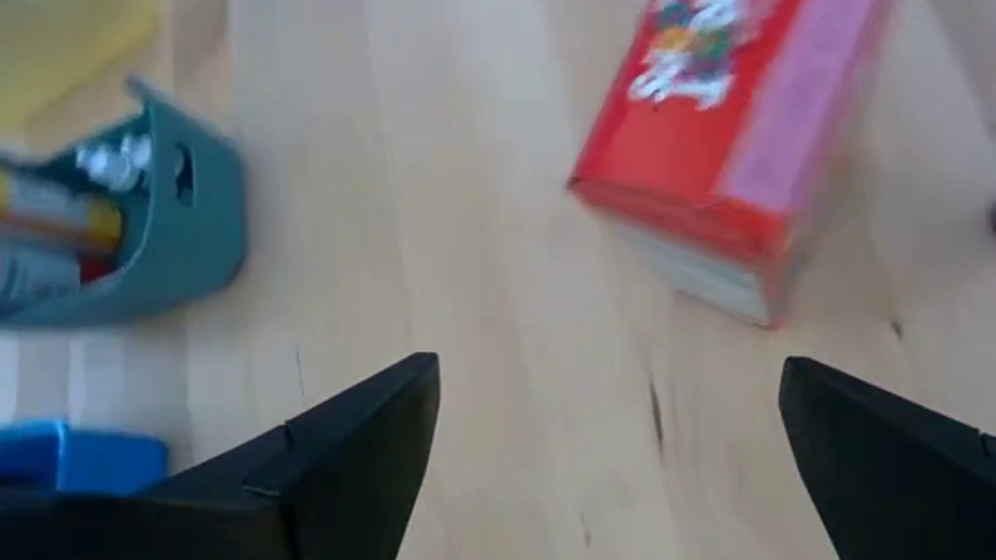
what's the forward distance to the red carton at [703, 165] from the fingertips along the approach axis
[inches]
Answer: 0.5 in
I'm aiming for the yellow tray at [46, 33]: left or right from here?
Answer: left
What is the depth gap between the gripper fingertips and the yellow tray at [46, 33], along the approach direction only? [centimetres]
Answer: 28.3 cm
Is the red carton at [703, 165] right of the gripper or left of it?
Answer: right
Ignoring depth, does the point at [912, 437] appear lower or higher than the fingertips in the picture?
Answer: lower
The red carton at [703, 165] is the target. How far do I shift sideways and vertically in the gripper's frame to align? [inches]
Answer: 0.7 in to the right, then 1.5 in up
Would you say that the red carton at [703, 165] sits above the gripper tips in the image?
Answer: yes
